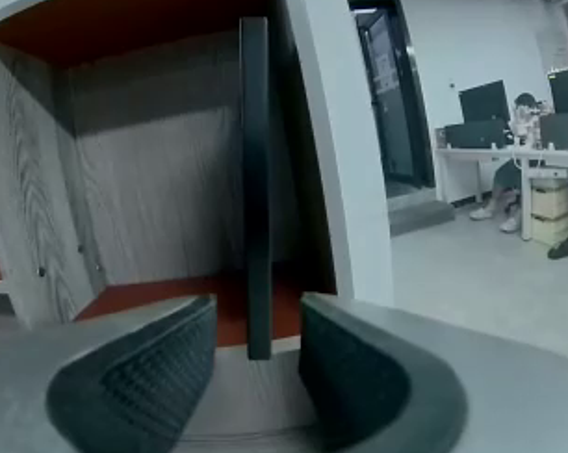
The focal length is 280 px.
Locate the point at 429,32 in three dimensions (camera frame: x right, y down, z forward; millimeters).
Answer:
(1760, -2100, 2562)

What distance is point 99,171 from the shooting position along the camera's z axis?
267 mm

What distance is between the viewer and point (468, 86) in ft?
9.046

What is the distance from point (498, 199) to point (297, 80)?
3507 mm

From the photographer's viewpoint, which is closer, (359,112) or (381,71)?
(359,112)

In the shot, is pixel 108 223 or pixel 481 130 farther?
pixel 481 130

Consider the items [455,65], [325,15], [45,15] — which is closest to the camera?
[45,15]

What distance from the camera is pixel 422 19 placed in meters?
2.515

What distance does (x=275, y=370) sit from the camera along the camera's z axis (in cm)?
36.8

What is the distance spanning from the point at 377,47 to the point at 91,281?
3727 millimetres

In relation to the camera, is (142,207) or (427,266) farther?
(427,266)

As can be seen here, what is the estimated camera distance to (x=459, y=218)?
2.870 metres

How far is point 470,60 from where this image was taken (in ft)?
8.795

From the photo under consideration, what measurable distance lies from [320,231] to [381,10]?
144.59 inches

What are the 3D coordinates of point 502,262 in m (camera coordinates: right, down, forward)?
(1.744, 0.371, 2.057)

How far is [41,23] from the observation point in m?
0.131

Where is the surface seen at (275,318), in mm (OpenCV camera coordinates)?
(-6, 74, 229)

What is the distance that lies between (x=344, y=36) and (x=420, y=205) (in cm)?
312.4

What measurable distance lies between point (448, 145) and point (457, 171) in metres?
0.367

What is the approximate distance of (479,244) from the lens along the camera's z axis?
2358 mm

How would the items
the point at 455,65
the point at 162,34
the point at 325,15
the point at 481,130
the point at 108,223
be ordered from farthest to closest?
the point at 455,65 > the point at 481,130 > the point at 108,223 > the point at 325,15 > the point at 162,34

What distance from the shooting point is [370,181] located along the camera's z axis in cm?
31.0

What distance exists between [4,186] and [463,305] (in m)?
2.224
